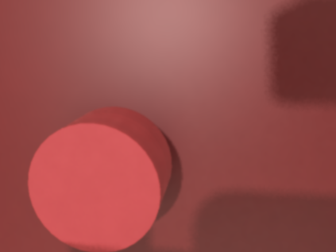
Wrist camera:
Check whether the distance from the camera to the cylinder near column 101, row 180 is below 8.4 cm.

No.

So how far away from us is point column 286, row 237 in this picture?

Roughly 19.2 cm.

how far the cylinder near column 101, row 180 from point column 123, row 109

Roughly 3.9 cm.

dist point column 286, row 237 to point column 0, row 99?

Roughly 14.4 cm.

